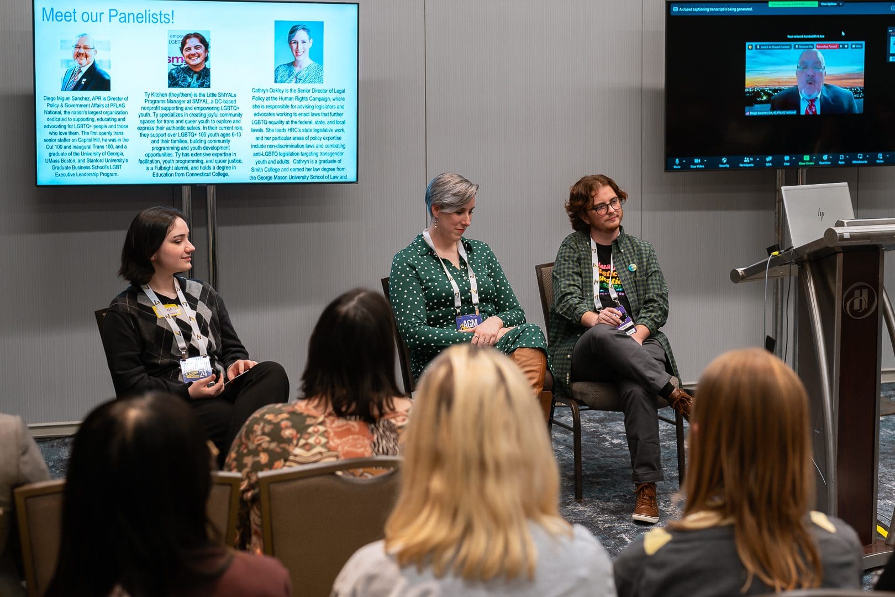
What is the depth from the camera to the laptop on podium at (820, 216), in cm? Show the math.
Edges: (785, 216), (852, 204)
True size parallel to the image plane ≈ 25.0 cm
Apparent size = sqrt((852 - 785)^2 + (216 - 204)^2) = 68 px
Focal length ≈ 940 px
Depth = focal length * true size / apparent size = 940 * 25.0 / 68 = 345.6 cm
